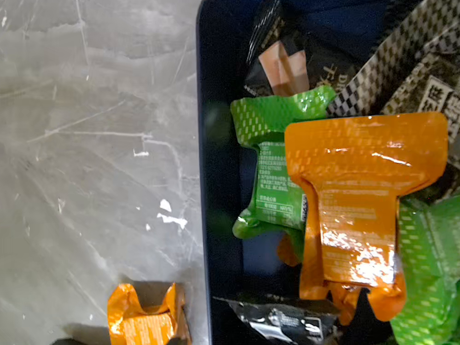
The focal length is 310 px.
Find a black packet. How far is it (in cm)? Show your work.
Pixel: (295, 322)
Edge pixels: (239, 318), (337, 328)
Size in the image = sqrt((337 - 239)^2 + (328 - 318)^2) = 99 px
True size: about 4.4 cm
Distance = focal length * true size / size in the image = 310 * 4.4 / 99 = 13.8 cm
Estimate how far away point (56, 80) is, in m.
0.245
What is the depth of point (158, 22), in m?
0.215
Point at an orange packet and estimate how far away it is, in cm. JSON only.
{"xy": [142, 328], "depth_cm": 21.4}
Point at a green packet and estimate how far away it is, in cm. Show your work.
Pixel: (274, 211)
Edge pixels: (255, 236), (283, 96)
Size in the image = sqrt((283 - 255)^2 + (236 - 96)^2) = 143 px
True size: about 7.5 cm
Distance = focal length * true size / size in the image = 310 * 7.5 / 143 = 16.3 cm
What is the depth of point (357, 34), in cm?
17.5
